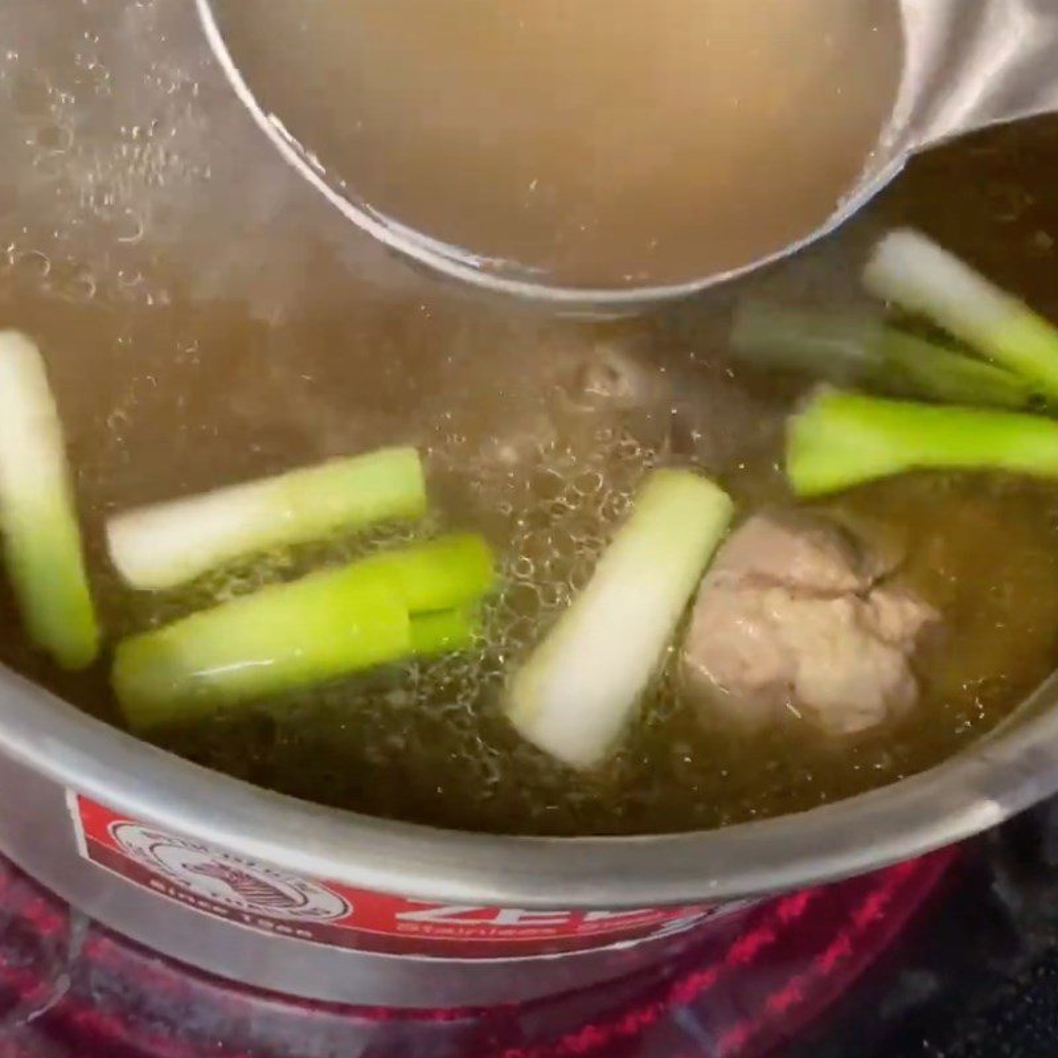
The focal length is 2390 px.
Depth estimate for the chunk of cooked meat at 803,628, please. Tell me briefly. Close to 346 mm.
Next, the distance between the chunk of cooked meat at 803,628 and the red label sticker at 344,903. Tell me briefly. Approximately 80 mm.
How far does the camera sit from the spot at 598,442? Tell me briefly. Roughly 364 mm.
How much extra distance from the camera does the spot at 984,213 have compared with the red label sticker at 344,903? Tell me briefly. Estimated 79 mm.
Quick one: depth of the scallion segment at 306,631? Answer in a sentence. I'd estimate 335 mm.
